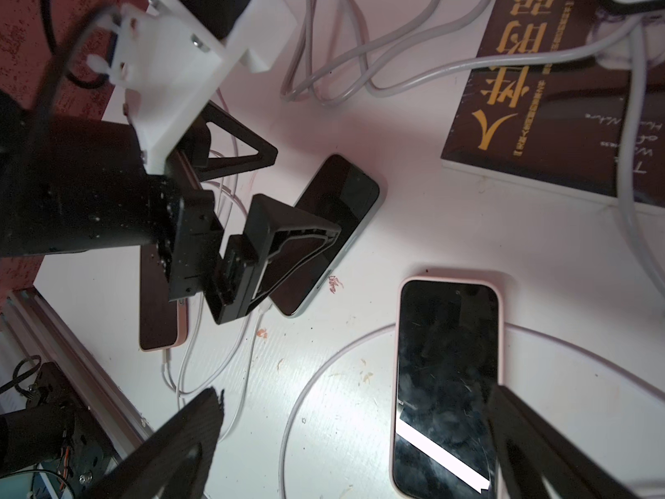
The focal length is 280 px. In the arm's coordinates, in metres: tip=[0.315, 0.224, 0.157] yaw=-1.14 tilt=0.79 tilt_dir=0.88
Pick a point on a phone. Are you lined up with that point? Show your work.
Phone: at (450, 321)
Where the gripper would land if lowered vertically: (419, 356)
Gap right in the picture: about 0.023 m
Gap up in the picture: about 0.024 m
Picture right, in the arm's axes = (cos(yaw), sin(yaw)) = (cos(-1.14), sin(-1.14)) = (0.418, -0.909)
Picture up, in the arm's axes = (-sin(yaw), cos(yaw)) = (0.909, 0.418)
Move = gap right * picture right + gap up * picture up = 0.023 * (0.418, -0.909) + 0.024 * (0.909, 0.418) = (0.031, -0.011) m
New position = tip + move = (0.315, 0.224) + (0.031, -0.011) = (0.346, 0.213) m
Distance to move = sqrt(0.031^2 + (-0.011)^2) = 0.033 m
Lined up (within 0.02 m)? 0.033 >= 0.02, so no
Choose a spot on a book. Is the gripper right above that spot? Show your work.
Book: at (539, 118)
Where the gripper would land if lowered vertically: (419, 356)
Gap right in the picture: about 0.096 m
Gap up in the picture: about 0.161 m
Picture right, in the arm's axes = (cos(yaw), sin(yaw)) = (cos(-1.14), sin(-1.14)) = (0.418, -0.909)
Picture up, in the arm's axes = (-sin(yaw), cos(yaw)) = (0.909, 0.418)
Move = gap right * picture right + gap up * picture up = 0.096 * (0.418, -0.909) + 0.161 * (0.909, 0.418) = (0.186, -0.020) m
New position = tip + move = (0.315, 0.224) + (0.186, -0.020) = (0.501, 0.204) m
Distance to move = sqrt(0.186^2 + (-0.020)^2) = 0.187 m
Lined up (within 0.02 m)? 0.187 >= 0.02, so no
